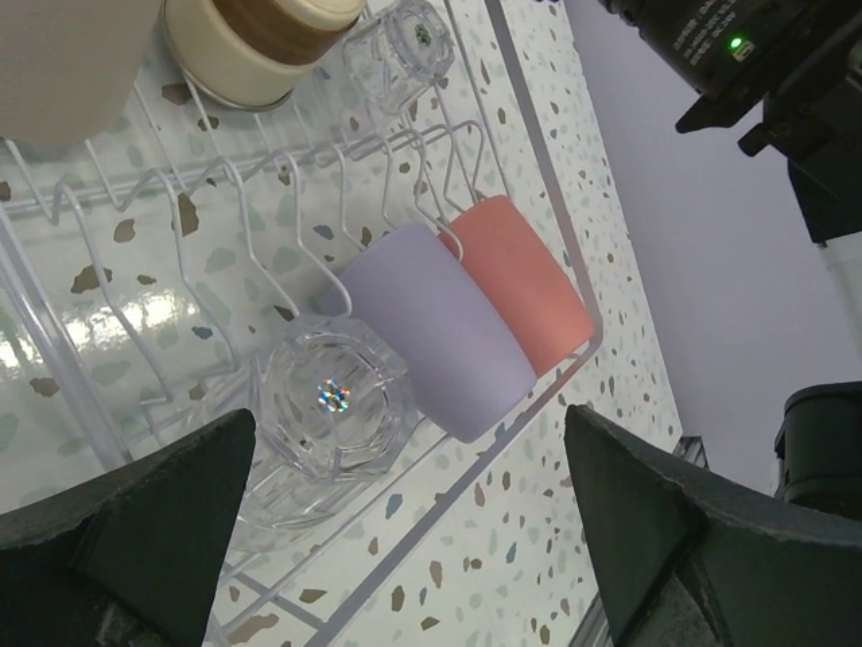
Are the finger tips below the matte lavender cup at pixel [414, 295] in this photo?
yes
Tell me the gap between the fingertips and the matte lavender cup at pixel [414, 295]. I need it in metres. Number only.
0.119
